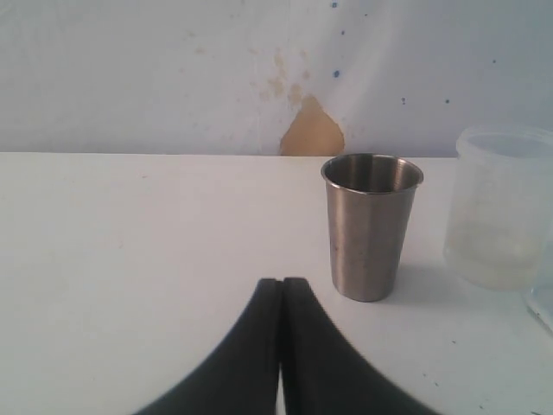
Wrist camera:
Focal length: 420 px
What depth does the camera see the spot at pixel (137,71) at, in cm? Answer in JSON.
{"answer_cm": 69.7}
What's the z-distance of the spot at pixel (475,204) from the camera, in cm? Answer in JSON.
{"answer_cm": 38.8}
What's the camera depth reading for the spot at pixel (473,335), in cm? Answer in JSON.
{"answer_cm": 36.7}
